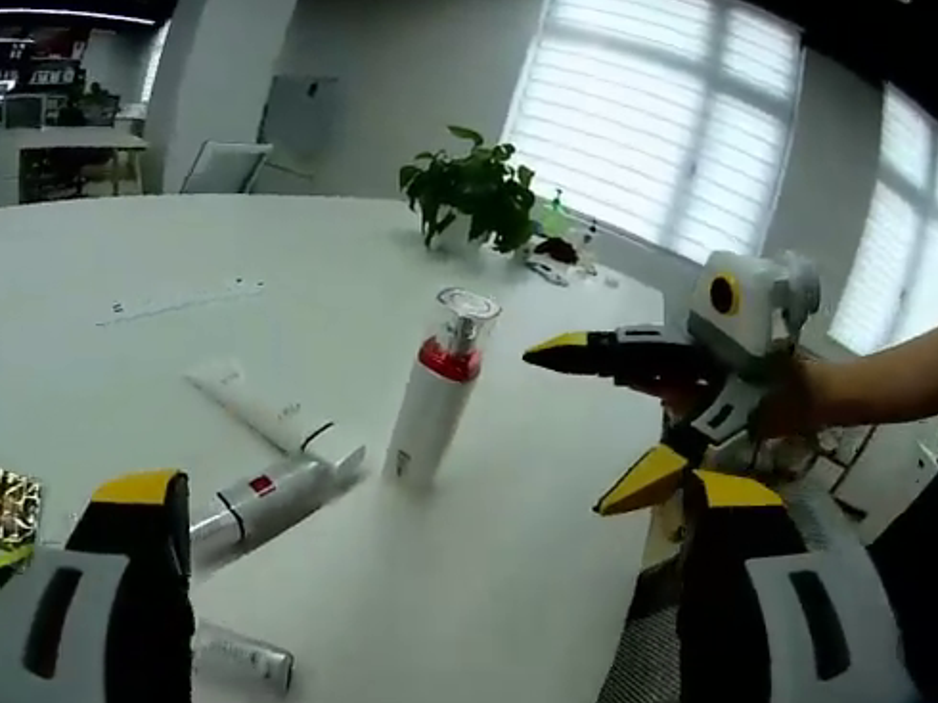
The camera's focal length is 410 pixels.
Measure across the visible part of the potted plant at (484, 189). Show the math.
Physical span: about 36.3 cm
Opposite edges: (401, 184), (531, 193)
Span in pixels = sqrt((531 - 401)^2 + (193 - 184)^2) = 130 px
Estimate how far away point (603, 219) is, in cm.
232.6
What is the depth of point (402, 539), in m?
0.259
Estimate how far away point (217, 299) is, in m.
0.492
